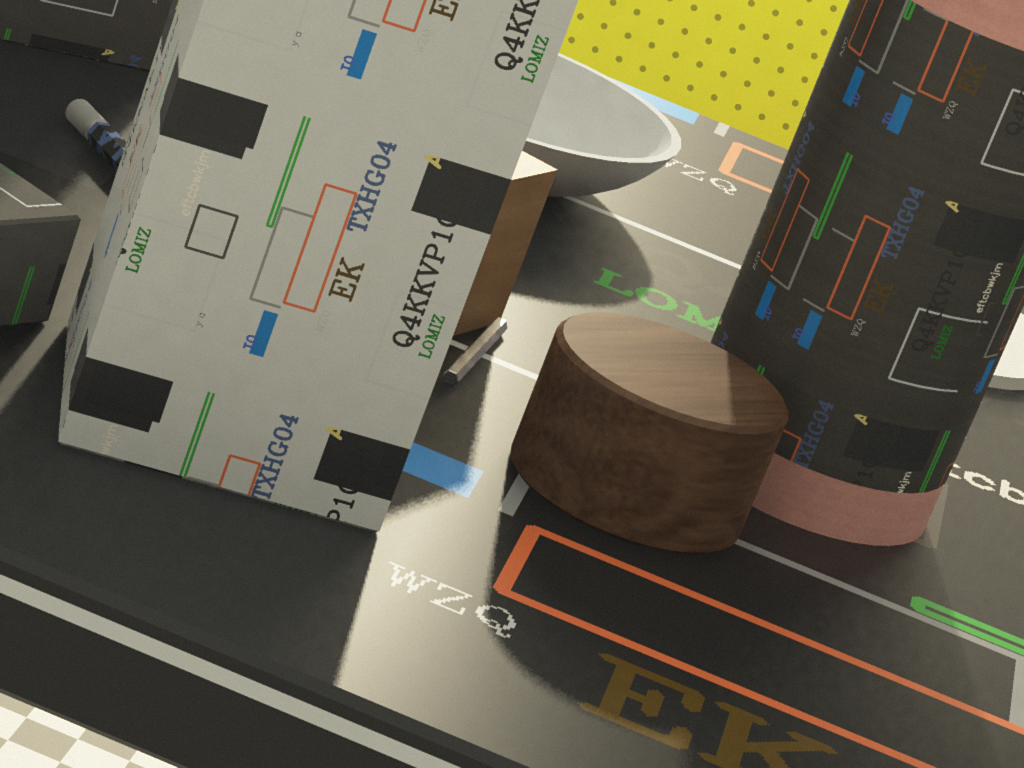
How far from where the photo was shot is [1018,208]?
767 millimetres

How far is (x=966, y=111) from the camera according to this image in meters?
0.755

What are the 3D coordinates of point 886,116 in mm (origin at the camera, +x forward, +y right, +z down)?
(762, 88, -63)

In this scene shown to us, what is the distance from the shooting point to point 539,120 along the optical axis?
3.297 feet

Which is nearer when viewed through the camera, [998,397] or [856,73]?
[856,73]

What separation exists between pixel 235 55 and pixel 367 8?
0.093ft

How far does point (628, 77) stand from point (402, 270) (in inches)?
93.96

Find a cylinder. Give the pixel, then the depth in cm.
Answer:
(648, 433), 73.6 cm

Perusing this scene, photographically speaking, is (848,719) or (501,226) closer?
(848,719)

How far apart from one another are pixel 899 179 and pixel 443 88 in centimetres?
14.4

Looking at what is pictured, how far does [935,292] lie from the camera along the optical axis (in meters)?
0.771

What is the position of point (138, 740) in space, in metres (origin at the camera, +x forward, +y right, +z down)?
(0.642, -0.074, 0.070)

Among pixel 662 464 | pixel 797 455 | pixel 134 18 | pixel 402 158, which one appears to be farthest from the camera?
pixel 134 18

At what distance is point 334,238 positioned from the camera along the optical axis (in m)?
0.676

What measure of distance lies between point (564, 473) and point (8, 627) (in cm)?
15.6

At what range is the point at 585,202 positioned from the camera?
971mm

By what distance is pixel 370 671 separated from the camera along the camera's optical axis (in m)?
0.644

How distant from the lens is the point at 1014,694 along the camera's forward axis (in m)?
0.746
